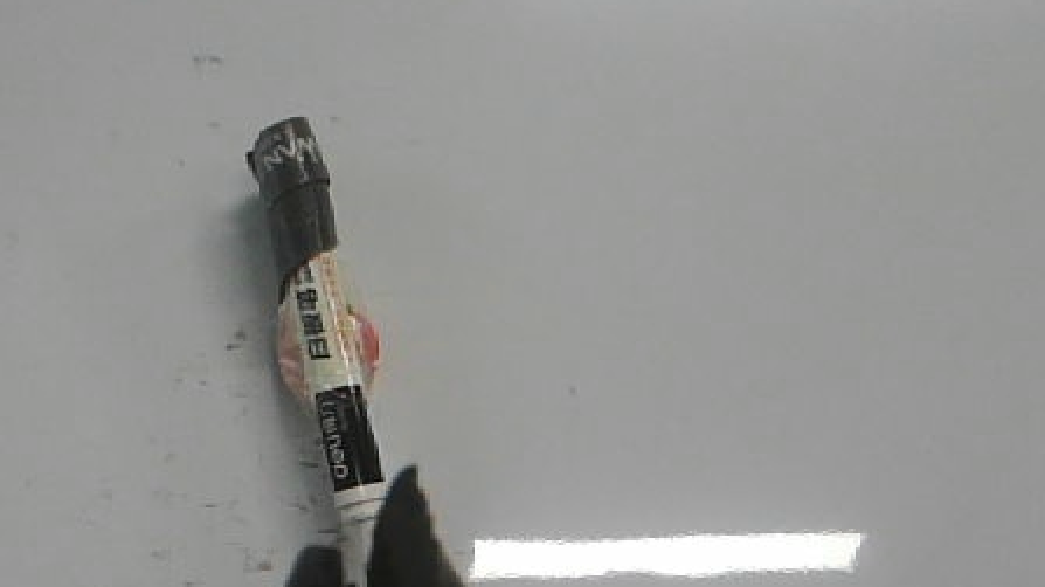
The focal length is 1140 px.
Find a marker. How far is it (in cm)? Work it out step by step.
Location: (330, 344)
Endpoints: (280, 367), (377, 339)
Span in the image = √((377 − 280)² + (367 − 339)²) = 101 px
Real span ≈ 2.9 cm
Depth = focal length × real span / span in the image = 1140 × 2.9 / 101 = 32.7 cm
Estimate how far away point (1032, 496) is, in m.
0.329
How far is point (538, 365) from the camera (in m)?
0.342
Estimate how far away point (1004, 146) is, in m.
0.351
